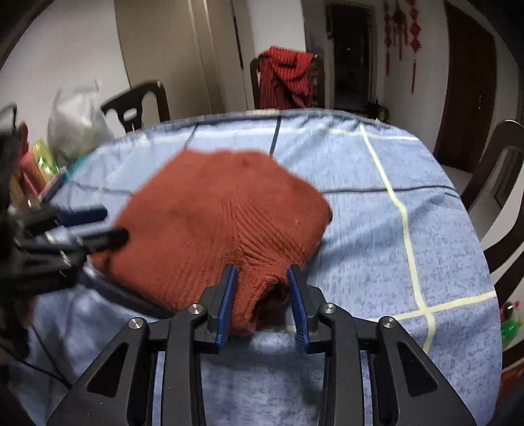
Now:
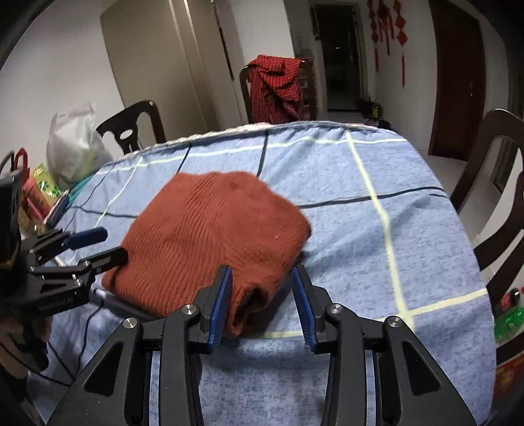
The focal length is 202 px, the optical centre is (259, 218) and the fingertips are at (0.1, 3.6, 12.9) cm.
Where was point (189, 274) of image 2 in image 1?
[196, 256]
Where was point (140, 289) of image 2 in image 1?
[137, 272]
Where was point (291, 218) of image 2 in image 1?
[311, 201]
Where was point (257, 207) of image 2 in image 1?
[273, 187]
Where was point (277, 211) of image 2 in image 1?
[296, 193]
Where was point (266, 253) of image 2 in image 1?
[284, 239]
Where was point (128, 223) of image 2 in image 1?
[127, 199]
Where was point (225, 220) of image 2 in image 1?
[237, 199]
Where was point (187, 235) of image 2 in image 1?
[194, 214]
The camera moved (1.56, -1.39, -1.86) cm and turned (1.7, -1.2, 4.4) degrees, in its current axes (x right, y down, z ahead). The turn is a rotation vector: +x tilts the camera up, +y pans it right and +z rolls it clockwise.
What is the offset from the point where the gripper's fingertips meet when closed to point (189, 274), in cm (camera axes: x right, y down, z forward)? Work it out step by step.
Match in image 1: (196, 256)
Lens distortion: too large to triangulate
Depth ~ 15.3 cm
Right of the camera ~ -5.7 cm
Down from the camera ~ 4.5 cm
Offset = (right, down, depth) - fingertips = (-5.7, 4.5, 15.3) - (0.1, 3.6, 12.9) = (-5.8, 0.9, 2.4) cm
Between the fingers? no
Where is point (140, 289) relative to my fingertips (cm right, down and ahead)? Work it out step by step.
Match in image 1: (137, 272)
Lens distortion: too large to triangulate
Depth ~ 14.2 cm
Right of the camera ~ -10.1 cm
Down from the camera ~ 6.1 cm
Offset = (right, down, depth) - fingertips = (-10.1, 6.1, 14.2) - (0.1, 3.6, 12.9) = (-10.2, 2.5, 1.3) cm
Between the fingers? no
